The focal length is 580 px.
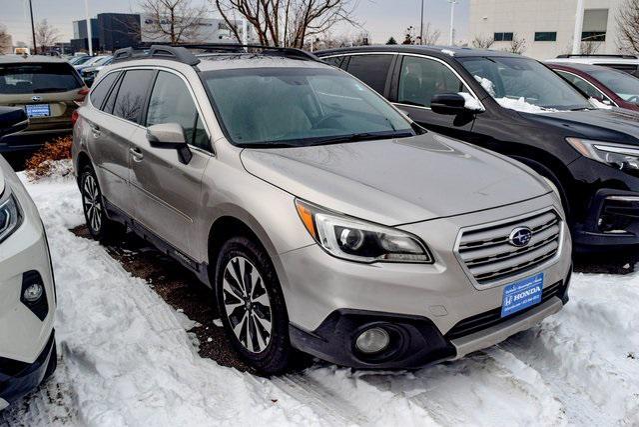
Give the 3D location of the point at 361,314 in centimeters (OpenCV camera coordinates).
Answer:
(18, 44, 251)

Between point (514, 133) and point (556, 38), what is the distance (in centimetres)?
5606

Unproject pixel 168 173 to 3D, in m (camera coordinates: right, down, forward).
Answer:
(-0.96, -0.25, 3.66)

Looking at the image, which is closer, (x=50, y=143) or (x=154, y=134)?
(x=154, y=134)

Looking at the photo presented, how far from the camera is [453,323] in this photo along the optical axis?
258 cm

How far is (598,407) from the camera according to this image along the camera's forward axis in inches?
111

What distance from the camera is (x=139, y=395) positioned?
112 inches

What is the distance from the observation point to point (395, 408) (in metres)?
2.72

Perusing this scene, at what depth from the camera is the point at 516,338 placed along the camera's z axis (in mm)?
3420

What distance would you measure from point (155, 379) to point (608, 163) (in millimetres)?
3533

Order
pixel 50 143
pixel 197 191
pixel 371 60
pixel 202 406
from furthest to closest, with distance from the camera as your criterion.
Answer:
pixel 50 143 > pixel 371 60 > pixel 197 191 > pixel 202 406

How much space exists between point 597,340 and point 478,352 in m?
0.71

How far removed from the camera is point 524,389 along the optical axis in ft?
9.39

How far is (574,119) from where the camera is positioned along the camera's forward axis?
4.79 metres

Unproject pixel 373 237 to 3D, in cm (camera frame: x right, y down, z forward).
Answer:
(24, 11, 256)

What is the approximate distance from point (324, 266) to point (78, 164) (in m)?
3.73

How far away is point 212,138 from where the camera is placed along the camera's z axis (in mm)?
3363

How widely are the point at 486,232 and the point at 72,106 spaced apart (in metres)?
7.25

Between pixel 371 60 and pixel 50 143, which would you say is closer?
pixel 371 60

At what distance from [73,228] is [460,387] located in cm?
427

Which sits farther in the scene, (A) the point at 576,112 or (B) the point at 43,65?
(B) the point at 43,65

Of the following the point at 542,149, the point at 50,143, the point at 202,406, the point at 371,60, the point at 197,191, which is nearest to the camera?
the point at 202,406

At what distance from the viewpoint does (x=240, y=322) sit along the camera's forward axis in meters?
3.12
